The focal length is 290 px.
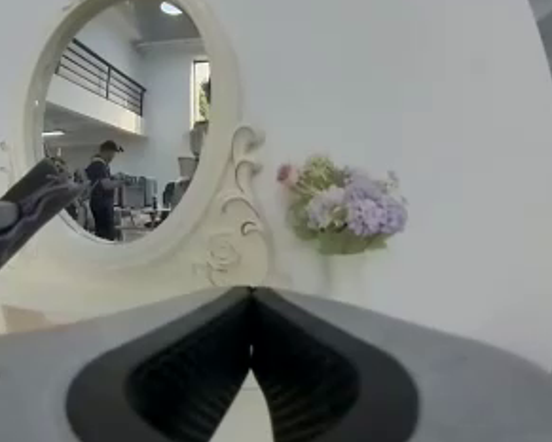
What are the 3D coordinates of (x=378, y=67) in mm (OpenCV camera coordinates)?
(210, -293, 495)

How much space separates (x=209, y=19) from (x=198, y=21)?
0.079ft

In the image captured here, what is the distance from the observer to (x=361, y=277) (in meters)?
0.437

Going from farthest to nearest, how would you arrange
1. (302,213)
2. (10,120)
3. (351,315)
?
1. (10,120)
2. (302,213)
3. (351,315)

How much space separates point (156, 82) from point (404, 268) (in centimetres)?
63.4

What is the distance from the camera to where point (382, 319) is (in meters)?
0.093

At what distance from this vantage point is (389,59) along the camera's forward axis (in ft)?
1.619

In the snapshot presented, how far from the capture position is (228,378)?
0.343 feet

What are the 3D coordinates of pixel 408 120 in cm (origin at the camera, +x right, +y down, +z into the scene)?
(26.3, -18.4, 51.0)

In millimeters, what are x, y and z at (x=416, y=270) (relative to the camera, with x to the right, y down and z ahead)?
(271, 104, 547)

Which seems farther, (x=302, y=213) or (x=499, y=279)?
(x=499, y=279)

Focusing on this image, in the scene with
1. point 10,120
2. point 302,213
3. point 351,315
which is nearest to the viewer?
point 351,315

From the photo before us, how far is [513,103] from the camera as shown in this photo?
51.2 cm

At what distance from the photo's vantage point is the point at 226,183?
1.673ft

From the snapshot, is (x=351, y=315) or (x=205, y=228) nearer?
(x=351, y=315)

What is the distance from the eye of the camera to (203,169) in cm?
50.1

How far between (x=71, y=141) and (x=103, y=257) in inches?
11.03

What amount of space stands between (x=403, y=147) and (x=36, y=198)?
0.571 m

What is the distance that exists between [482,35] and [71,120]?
988 mm

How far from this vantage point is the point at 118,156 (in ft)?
1.799

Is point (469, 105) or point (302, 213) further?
point (469, 105)

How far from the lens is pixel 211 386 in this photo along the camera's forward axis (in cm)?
9.4

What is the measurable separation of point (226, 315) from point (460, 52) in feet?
2.278
